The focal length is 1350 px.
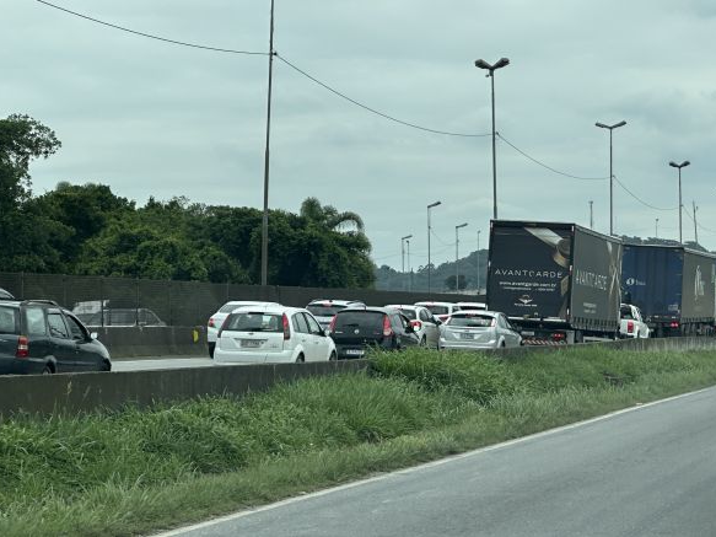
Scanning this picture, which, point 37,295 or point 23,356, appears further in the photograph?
point 37,295

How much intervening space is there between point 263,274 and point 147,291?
20.0ft

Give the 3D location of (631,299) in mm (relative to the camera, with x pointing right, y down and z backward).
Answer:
(11013, 1235, -54202)

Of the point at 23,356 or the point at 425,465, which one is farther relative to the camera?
the point at 23,356

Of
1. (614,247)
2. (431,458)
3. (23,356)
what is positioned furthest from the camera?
(614,247)

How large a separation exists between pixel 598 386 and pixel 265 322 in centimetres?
815

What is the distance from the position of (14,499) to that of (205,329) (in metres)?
33.5

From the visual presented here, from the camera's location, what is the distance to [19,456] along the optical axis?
11.2 meters

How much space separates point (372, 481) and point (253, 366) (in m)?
3.80

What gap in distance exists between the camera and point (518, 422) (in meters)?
19.8

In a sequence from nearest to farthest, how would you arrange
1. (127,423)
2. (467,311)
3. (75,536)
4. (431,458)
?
(75,536) → (127,423) → (431,458) → (467,311)

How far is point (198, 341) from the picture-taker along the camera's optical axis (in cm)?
4317

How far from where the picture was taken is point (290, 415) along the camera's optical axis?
16.1m

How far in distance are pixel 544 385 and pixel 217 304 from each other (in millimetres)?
23162

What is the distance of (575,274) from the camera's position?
1531 inches

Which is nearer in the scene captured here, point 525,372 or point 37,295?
point 525,372

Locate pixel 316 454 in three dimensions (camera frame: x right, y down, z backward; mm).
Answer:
(-455, 2022, -14762)

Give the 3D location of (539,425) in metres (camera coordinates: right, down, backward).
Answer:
(2.74, 2.37, -20.31)

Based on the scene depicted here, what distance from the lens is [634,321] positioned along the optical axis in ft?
166

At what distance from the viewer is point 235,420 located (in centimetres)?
1496

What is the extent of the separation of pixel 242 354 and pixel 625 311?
28.0 meters

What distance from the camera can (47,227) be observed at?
6254cm

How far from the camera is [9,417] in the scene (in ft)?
39.8
